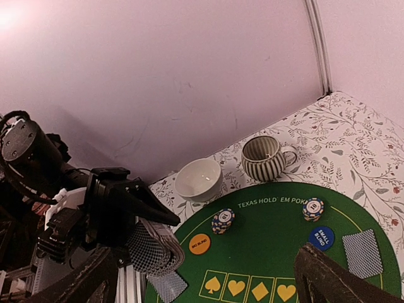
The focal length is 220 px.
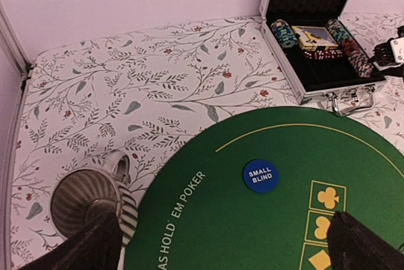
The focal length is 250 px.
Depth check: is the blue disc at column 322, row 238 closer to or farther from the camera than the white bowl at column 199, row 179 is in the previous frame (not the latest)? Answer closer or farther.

Closer.

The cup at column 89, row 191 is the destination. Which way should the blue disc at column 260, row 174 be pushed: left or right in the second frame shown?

Left.

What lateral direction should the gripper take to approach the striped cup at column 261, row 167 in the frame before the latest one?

Right.

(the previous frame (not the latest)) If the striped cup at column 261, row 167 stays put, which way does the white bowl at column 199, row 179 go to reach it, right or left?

Right.

